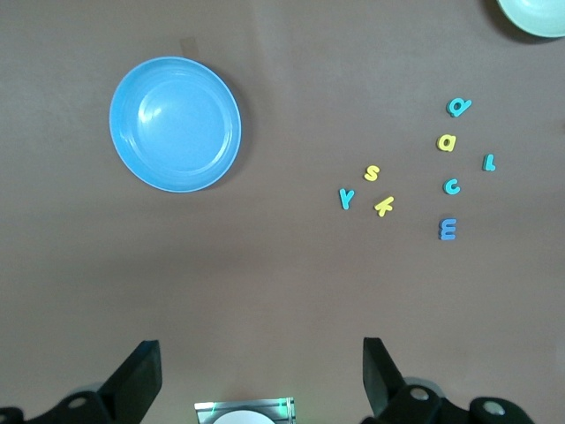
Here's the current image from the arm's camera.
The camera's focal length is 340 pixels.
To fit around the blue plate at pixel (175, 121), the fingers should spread 196 mm.
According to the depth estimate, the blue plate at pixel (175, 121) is 527 mm from the camera.
